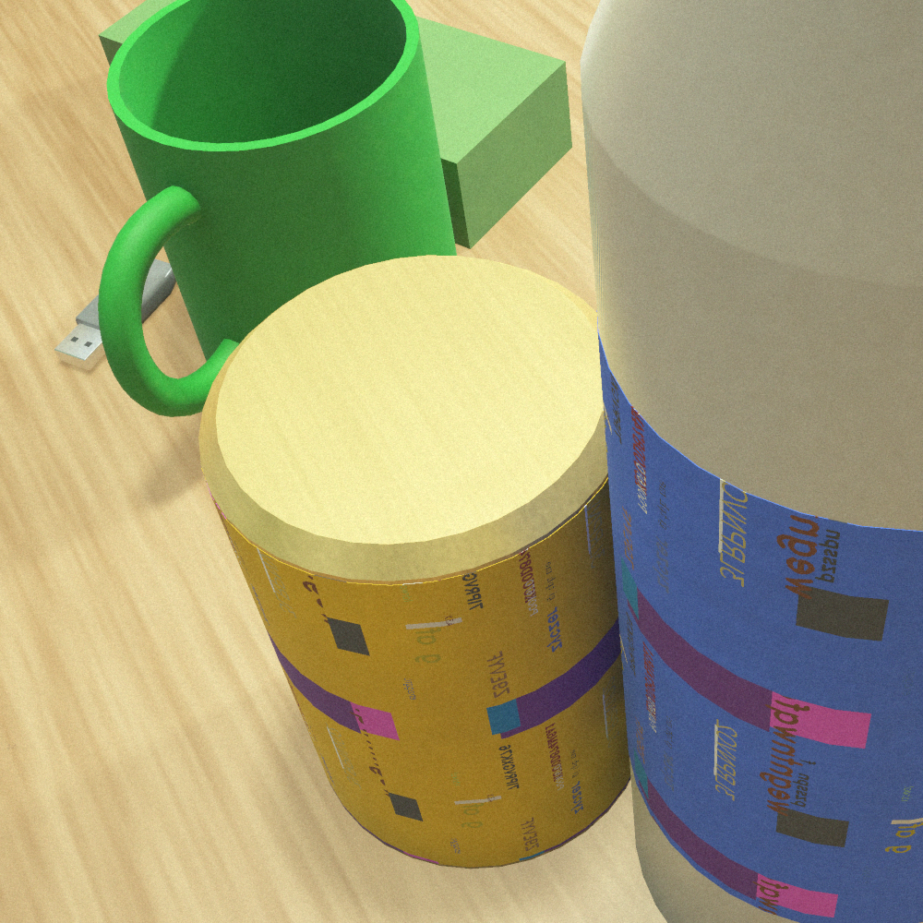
What's the distance to the mug at pixel (269, 189) from the camera position?
Answer:
About 32.6 centimetres.
How far away from the viewer does the can at pixel (434, 548) sit?
Answer:
About 21.3 centimetres.
Pixel (489, 215) or pixel (289, 557): which one is nearer the camera?
Answer:
Pixel (289, 557).
What's farther from the viewpoint: pixel (475, 201) or pixel (388, 422)?
Answer:
Pixel (475, 201).
How much farther into the scene does pixel (346, 619) lie than pixel (856, 449)?
Answer:
About 7.8 centimetres.
